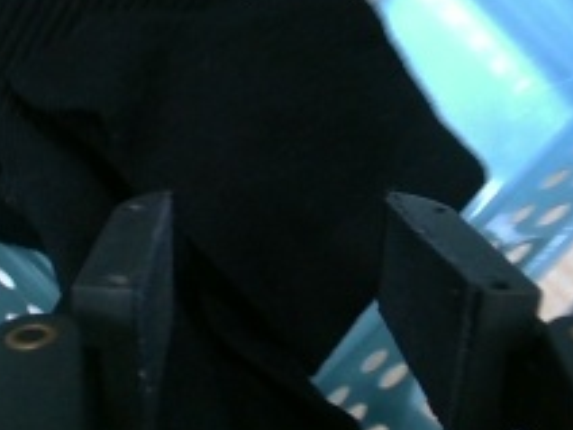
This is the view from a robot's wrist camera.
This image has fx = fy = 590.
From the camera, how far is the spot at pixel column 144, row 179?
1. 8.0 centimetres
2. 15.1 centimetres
2. 15.1 centimetres

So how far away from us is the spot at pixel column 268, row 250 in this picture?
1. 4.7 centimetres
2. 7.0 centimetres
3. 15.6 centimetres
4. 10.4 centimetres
3. 15.6 centimetres

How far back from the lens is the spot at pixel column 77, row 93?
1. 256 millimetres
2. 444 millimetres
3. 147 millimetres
3. 147 millimetres

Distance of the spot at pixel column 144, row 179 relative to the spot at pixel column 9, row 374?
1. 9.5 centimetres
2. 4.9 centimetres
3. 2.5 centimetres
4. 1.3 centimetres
1. 9.5 centimetres

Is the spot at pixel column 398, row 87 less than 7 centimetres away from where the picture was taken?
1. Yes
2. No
2. No

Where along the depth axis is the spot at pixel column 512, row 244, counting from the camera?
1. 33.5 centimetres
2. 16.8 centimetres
2. 16.8 centimetres

